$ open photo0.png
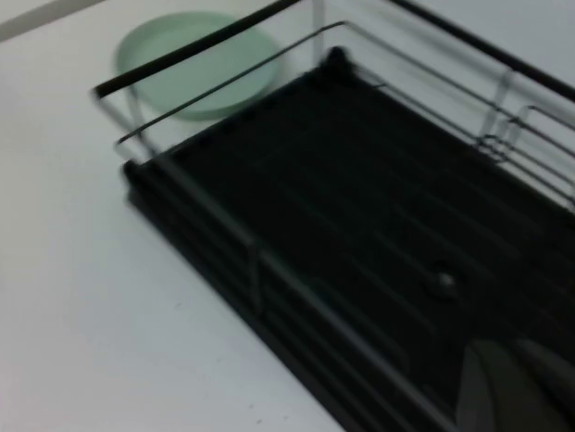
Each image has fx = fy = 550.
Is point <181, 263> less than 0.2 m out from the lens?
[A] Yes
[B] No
[B]
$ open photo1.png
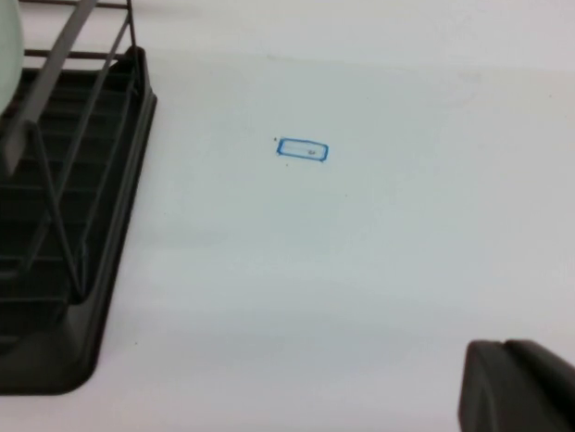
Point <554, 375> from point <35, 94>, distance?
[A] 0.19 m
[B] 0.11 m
[A]
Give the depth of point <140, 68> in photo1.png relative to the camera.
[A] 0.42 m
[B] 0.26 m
[A]
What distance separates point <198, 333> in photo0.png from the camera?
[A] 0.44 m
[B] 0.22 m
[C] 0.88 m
[A]
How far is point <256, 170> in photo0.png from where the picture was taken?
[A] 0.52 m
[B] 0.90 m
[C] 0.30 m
[A]
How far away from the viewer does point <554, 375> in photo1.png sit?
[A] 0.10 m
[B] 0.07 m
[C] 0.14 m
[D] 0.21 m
[A]
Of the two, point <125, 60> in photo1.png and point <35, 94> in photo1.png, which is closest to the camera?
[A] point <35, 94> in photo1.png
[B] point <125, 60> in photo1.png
[A]
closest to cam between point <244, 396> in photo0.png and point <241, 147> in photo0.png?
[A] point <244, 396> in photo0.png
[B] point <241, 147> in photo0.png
[A]
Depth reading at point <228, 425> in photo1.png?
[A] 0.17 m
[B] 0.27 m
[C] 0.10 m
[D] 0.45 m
[B]
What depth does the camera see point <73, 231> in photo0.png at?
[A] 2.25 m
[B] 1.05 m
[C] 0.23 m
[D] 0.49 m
[D]
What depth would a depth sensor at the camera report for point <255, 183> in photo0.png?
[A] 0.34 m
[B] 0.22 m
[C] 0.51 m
[C]
